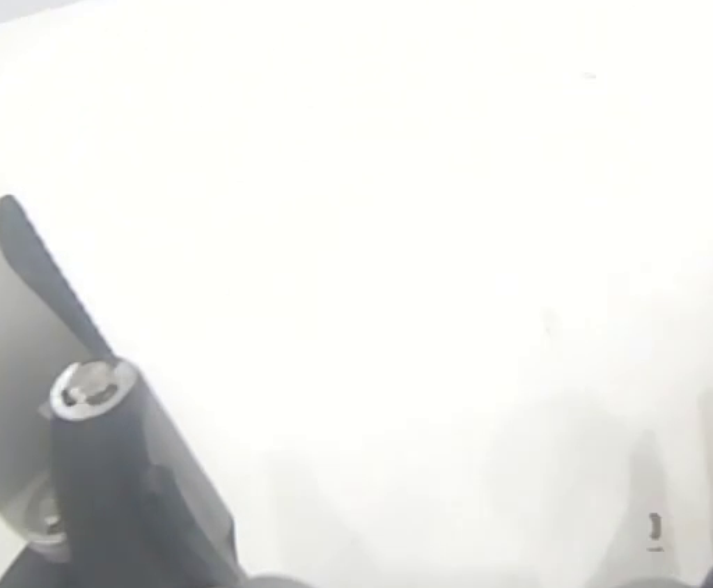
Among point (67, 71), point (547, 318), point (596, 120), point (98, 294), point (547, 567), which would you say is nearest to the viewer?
point (547, 567)

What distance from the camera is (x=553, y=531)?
0.733 ft

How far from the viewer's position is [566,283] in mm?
264

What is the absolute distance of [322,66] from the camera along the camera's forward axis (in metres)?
0.368

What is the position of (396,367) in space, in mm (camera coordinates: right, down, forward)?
(16, 28, 269)

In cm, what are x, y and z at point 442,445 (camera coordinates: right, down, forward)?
(3.1, 5.5, 24.9)

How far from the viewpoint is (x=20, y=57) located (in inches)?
17.59

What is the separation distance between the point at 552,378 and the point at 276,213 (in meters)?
0.152

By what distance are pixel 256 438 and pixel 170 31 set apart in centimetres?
27.5

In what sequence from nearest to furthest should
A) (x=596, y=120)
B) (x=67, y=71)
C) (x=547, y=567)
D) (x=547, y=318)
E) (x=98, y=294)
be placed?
1. (x=547, y=567)
2. (x=547, y=318)
3. (x=596, y=120)
4. (x=98, y=294)
5. (x=67, y=71)

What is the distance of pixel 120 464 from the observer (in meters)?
0.077

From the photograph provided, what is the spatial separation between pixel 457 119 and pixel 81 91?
23.5 centimetres

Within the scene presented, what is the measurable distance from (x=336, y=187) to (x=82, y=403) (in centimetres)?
25.2

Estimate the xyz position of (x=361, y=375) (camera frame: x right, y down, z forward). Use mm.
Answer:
(2, 32, 272)

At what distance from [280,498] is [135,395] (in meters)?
0.185

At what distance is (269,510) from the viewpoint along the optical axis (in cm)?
25.7

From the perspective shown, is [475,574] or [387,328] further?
[387,328]

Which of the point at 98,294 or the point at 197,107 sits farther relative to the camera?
the point at 197,107

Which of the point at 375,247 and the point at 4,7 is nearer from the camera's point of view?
the point at 375,247

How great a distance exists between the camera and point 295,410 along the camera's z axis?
27.3 cm

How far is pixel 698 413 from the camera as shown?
8.86 inches

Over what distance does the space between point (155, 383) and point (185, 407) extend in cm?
1.9

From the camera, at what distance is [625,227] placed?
26.7 cm
